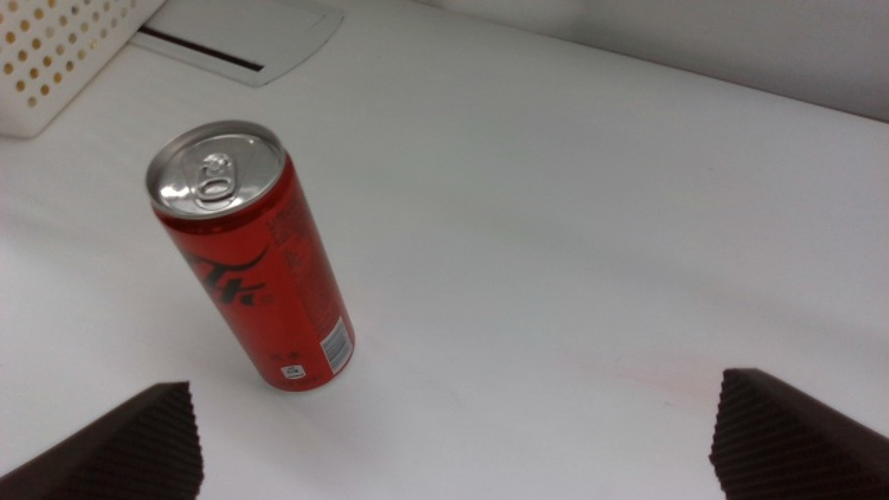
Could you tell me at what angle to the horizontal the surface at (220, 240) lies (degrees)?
84 degrees

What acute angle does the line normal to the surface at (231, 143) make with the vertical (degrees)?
10 degrees

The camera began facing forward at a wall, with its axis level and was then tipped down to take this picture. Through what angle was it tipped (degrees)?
51 degrees

